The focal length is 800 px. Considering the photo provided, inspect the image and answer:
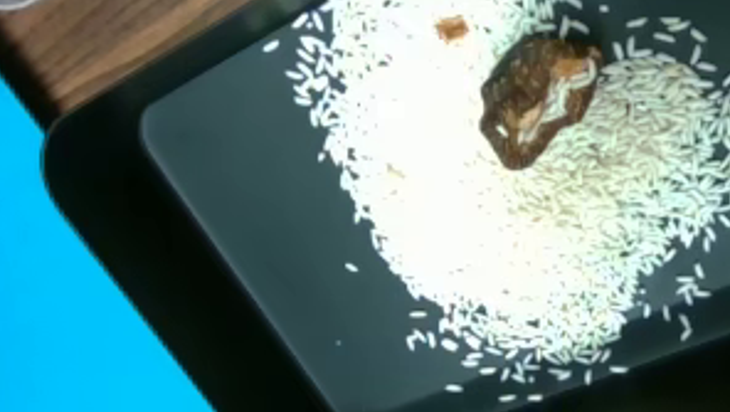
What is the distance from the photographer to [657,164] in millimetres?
247

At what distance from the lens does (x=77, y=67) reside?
0.300 meters

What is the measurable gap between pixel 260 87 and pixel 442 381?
0.423ft

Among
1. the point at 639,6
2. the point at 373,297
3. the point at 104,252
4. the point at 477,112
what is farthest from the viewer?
the point at 373,297

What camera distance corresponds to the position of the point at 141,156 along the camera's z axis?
0.300 m

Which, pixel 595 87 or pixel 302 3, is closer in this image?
pixel 595 87

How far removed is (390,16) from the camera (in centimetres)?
25.4

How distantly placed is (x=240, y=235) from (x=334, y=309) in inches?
1.74

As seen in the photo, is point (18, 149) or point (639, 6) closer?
point (639, 6)

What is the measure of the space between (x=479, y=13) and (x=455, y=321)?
114 millimetres

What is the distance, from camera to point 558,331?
28.5 centimetres

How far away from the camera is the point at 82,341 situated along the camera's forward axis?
35.1cm

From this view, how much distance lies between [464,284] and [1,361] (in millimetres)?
210

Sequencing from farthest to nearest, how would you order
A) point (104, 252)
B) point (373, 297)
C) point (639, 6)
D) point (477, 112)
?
1. point (373, 297)
2. point (104, 252)
3. point (477, 112)
4. point (639, 6)

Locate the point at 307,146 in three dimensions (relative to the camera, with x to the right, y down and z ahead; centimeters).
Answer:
(-1.9, -2.0, 28.3)

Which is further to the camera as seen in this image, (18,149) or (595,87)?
(18,149)

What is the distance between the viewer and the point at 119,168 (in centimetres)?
29.2

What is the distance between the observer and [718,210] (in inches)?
9.79

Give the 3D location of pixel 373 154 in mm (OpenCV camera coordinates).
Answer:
(4, -17, 276)

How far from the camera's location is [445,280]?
11.36 inches

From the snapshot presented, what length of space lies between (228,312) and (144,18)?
108 mm

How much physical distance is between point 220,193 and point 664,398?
0.175 metres

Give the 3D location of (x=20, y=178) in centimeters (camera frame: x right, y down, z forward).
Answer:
(-12.7, -1.0, 32.4)
